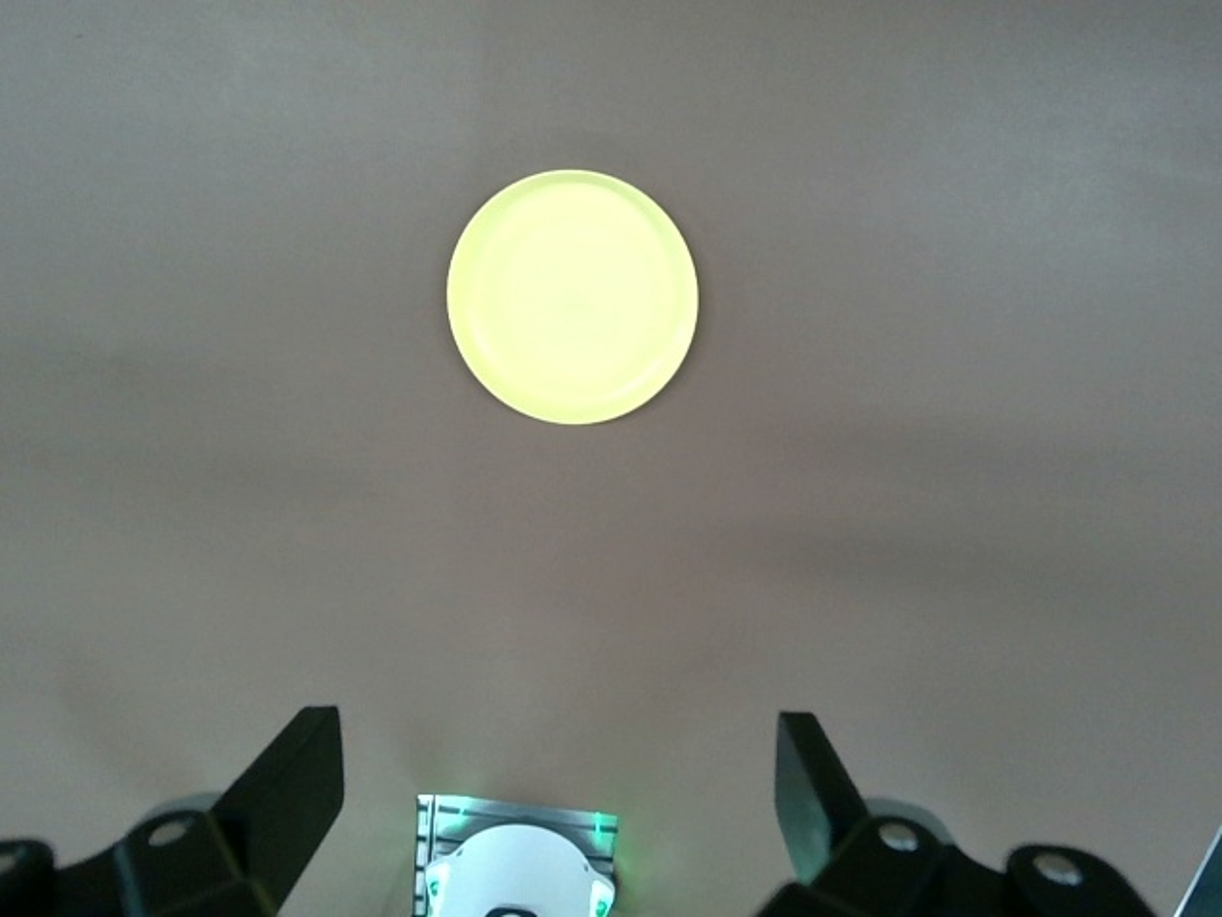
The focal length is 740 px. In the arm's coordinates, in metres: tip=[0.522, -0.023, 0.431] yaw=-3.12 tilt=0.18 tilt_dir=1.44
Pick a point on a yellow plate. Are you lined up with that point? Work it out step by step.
Yellow plate: pixel (569, 291)
Spot straight below the gripper: (610, 378)
Gap right in the picture ≈ -0.031 m
Gap up in the picture ≈ 0.068 m
Picture right, in the arm's axes = (cos(yaw), sin(yaw)) = (cos(-3.12), sin(-3.12)) = (-1.000, -0.022)
Picture up, in the arm's axes = (-sin(yaw), cos(yaw)) = (0.022, -1.000)
Move = gap right * picture right + gap up * picture up = -0.031 * (-1.000, -0.022) + 0.068 * (0.022, -1.000) = (0.032, -0.067) m
Target = tip + move = (0.522, -0.023) + (0.032, -0.067) = (0.554, -0.090) m
Distance to move = sqrt(0.032^2 + (-0.067)^2) = 0.074 m
Lined up (within 0.02 m)? 0.074 >= 0.02, so no
